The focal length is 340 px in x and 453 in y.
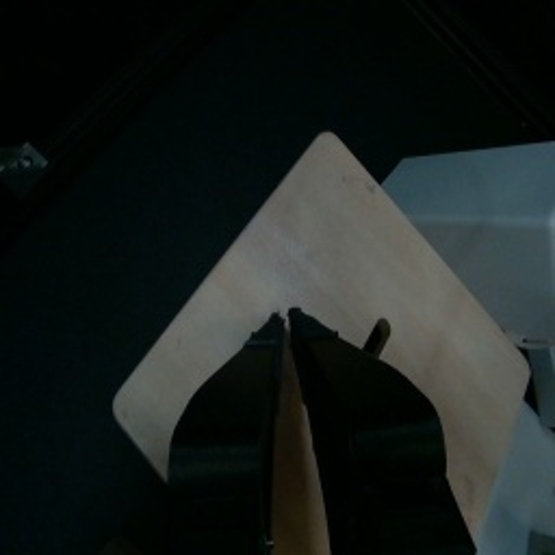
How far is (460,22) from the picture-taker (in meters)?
0.376

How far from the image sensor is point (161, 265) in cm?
26.1

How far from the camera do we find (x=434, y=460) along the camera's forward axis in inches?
2.80

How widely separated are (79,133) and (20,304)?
0.106 m

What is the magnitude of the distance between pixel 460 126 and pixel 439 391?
0.277 meters

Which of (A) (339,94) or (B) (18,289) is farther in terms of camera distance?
(A) (339,94)

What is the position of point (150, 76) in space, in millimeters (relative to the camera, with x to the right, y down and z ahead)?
(-108, -129, 285)

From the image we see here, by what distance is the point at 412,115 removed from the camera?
338mm

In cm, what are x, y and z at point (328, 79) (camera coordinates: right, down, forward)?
(4.8, -14.5, 32.5)

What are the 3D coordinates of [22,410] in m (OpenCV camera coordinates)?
(-0.170, 0.065, 0.223)

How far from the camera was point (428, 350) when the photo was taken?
156 millimetres

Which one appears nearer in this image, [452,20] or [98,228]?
[98,228]

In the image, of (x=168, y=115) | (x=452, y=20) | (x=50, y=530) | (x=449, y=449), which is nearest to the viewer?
(x=449, y=449)

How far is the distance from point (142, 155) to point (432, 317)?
23.2cm

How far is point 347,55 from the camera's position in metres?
0.335

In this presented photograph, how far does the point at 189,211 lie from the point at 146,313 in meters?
0.069

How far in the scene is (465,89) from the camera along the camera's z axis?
1.180 feet

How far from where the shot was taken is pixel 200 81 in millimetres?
295

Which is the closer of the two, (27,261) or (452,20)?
(27,261)

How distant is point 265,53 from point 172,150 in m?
0.115

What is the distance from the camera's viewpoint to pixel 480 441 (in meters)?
0.154

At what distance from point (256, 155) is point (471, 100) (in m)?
0.242

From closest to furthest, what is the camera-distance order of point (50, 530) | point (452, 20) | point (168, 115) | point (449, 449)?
1. point (449, 449)
2. point (50, 530)
3. point (168, 115)
4. point (452, 20)
